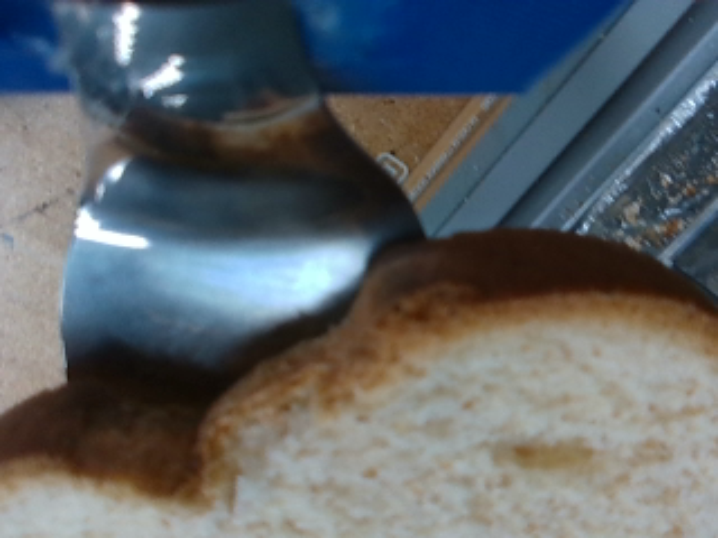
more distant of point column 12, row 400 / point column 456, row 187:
point column 12, row 400
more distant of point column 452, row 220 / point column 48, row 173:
point column 48, row 173
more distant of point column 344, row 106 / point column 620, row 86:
point column 344, row 106
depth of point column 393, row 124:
28.0 centimetres
